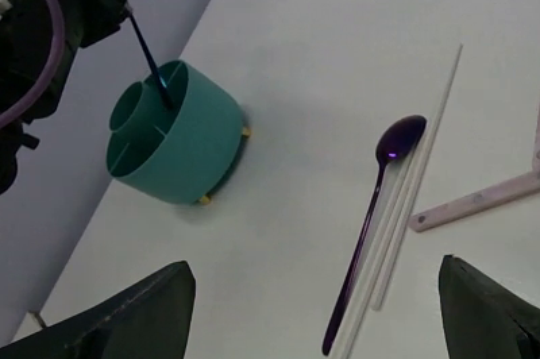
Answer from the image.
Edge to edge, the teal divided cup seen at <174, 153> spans fourteen centimetres.
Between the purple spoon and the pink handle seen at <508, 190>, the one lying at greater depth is the purple spoon.
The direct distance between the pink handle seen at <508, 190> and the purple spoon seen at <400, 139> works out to eleven centimetres.
